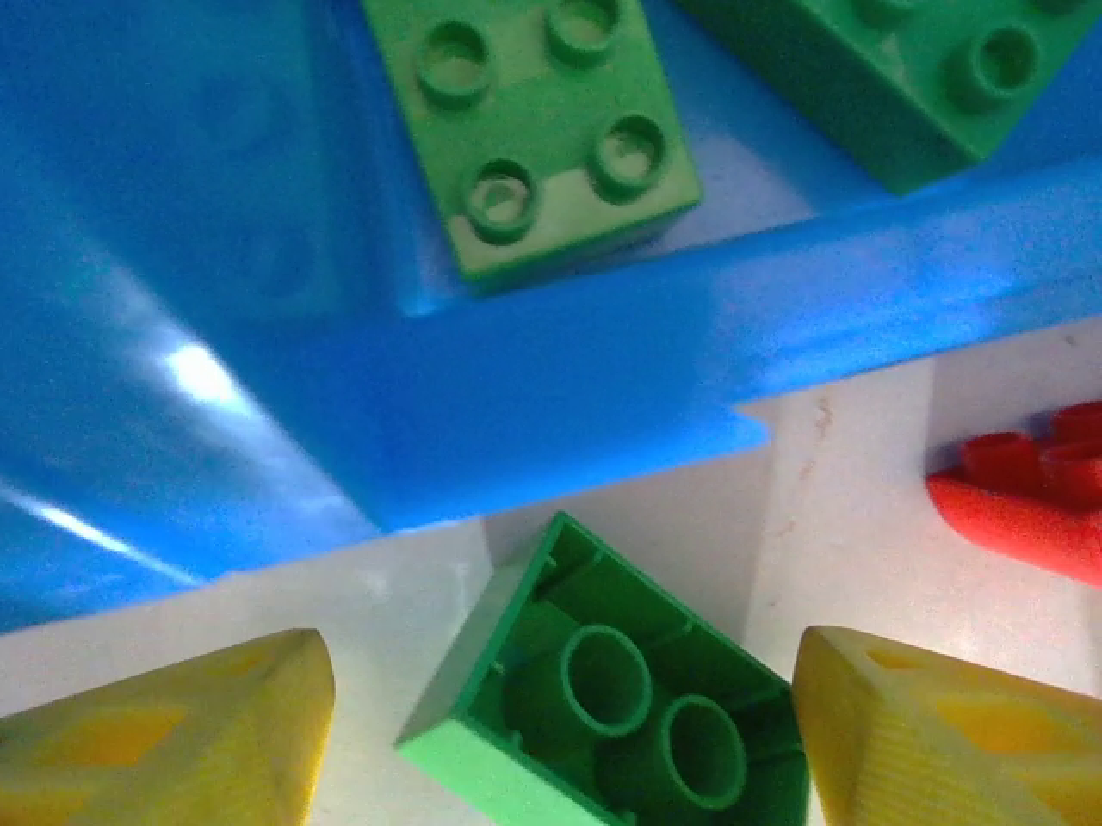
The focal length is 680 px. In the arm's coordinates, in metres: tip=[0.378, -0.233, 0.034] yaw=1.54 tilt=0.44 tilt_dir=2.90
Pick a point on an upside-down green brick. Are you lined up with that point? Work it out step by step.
Upside-down green brick: at (620, 706)
Going straight down, the gripper lands at: (563, 663)
Gap right in the picture ≈ 0.007 m
Gap up in the picture ≈ -0.005 m
Picture right, in the arm's axes = (cos(yaw), sin(yaw)) = (cos(1.54), sin(1.54)) = (0.031, 1.000)
Picture up, in the arm's axes = (-sin(yaw), cos(yaw)) = (-1.000, 0.031)
Move = gap right × picture right + gap up × picture up = 0.007 × (0.031, 1.000) + (-0.005) × (-1.000, 0.031) = (0.005, 0.007) m
Goal = tip + move = (0.378, -0.233) + (0.005, 0.007) = (0.383, -0.226) m
Length of the move = √(0.005² + 0.007²) = 0.009 m
Lined up (within 0.02 m)? 0.009 < 0.02, so yes
